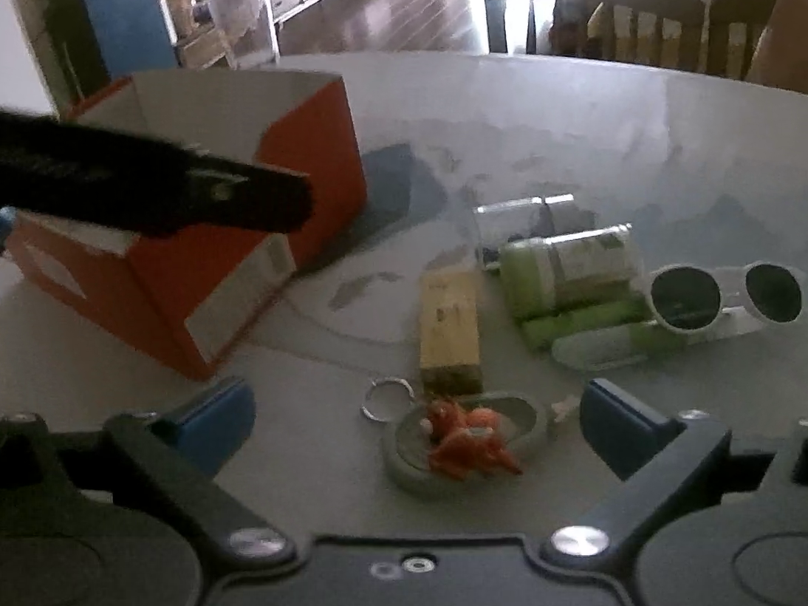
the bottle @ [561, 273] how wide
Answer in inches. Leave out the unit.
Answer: 1.7
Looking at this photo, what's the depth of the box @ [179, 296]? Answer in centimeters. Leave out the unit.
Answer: 29.2
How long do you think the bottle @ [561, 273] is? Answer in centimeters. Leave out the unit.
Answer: 8.4
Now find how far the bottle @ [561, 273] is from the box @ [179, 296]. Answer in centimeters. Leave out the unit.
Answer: 21.7
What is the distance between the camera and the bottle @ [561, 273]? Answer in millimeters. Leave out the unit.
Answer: 304
